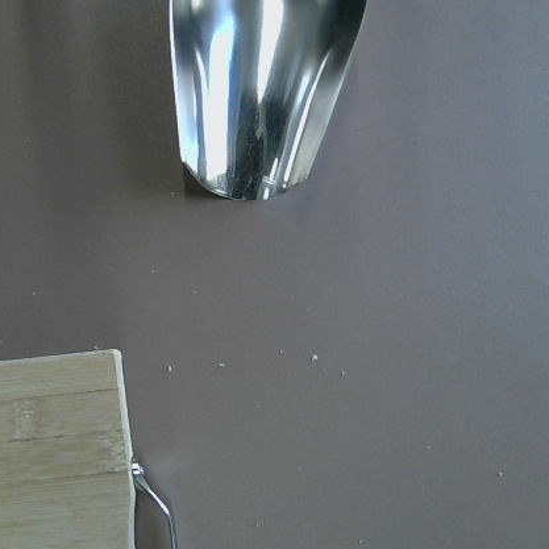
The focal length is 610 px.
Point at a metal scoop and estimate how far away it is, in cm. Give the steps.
Location: (263, 92)
Opposite edges: (174, 100), (336, 100)
Size in pixels = 336 - 174 = 162 px
Actual size: about 8.4 cm
Depth = focal length * actual size / size in pixels = 610 * 8.4 / 162 = 31.6 cm
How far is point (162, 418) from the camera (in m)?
0.343
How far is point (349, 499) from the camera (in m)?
0.342
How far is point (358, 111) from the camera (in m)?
0.338
